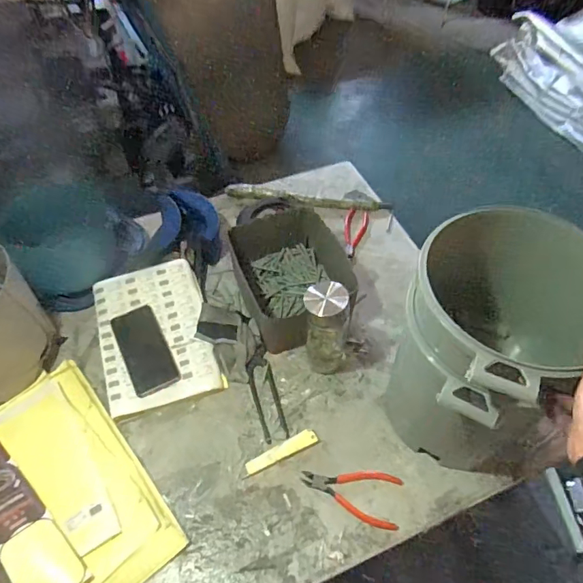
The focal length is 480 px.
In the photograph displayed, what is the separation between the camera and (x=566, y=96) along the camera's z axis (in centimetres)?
233.5

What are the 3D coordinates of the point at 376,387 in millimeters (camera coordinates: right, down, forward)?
(150, 169, 848)

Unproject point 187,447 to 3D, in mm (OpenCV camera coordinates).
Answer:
(-166, 249, 765)

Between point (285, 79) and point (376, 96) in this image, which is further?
point (376, 96)

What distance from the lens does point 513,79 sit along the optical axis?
2.512m

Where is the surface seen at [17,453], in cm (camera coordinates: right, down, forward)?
(-41.8, 24.7, 73.2)

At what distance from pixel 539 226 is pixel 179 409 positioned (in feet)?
2.037

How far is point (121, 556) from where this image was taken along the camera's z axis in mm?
654

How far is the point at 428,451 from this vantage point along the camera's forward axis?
748 mm

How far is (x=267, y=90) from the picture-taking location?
191.5 cm

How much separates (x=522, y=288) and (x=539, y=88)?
2221mm

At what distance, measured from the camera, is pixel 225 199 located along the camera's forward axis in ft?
3.728

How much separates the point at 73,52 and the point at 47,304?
112.4 cm

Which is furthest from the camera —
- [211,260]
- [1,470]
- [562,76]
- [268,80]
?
[562,76]

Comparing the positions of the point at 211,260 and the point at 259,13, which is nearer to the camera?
the point at 211,260

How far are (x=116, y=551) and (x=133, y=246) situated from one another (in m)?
0.577

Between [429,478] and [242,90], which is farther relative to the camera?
[242,90]

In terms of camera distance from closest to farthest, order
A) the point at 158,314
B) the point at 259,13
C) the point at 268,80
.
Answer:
the point at 158,314
the point at 259,13
the point at 268,80

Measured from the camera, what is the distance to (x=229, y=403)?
0.812 m

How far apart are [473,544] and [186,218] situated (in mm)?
1011

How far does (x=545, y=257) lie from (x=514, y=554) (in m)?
0.758

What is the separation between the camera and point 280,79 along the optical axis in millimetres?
1929

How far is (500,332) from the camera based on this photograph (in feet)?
2.436
